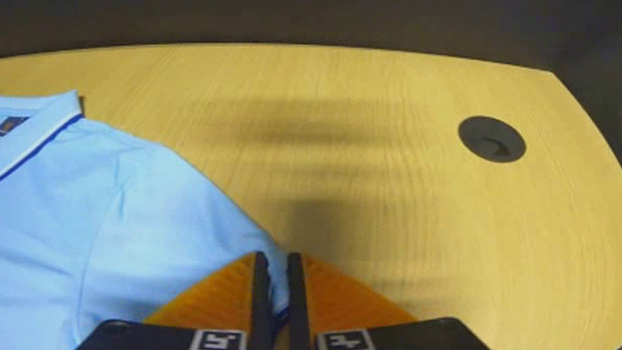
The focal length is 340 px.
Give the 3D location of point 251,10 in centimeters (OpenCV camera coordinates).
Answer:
(-5.6, -18.2, 27.8)

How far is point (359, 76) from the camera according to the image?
11.51 inches

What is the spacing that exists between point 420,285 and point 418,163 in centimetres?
9.9

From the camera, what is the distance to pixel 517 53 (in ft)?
1.030

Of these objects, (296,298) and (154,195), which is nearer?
(296,298)

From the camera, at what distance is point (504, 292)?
0.164 m

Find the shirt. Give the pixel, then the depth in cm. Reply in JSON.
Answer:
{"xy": [30, 223], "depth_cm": 15.8}

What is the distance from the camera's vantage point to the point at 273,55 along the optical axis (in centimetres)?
31.0

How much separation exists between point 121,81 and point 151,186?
163mm

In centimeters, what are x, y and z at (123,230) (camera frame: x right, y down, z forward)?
(-10.8, 4.1, 16.7)

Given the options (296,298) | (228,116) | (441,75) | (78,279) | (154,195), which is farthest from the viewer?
(441,75)

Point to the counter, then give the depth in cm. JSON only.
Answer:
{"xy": [397, 183], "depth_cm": 21.3}

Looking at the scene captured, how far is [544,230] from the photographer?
189mm

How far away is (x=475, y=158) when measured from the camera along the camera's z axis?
0.760 feet

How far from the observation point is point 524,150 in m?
0.238

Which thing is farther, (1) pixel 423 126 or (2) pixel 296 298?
(1) pixel 423 126

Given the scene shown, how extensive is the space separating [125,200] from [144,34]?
241mm

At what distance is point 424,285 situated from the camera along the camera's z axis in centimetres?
16.9

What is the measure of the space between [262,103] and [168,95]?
87mm
